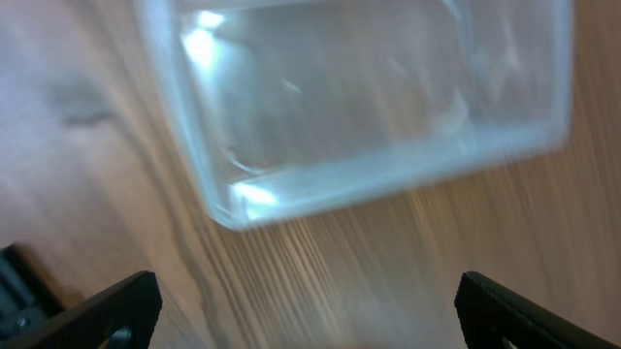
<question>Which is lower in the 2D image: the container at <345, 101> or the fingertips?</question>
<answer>In the 2D image, the fingertips appear lower than the container at <345, 101>.</answer>
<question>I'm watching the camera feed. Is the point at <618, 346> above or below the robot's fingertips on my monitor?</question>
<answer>The point at <618, 346> appears below the robot's fingertips in the picture.</answer>
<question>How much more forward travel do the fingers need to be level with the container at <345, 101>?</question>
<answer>The container at <345, 101>: 255 mm.</answer>
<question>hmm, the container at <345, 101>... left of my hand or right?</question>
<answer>For the container at <345, 101>, it's right.</answer>
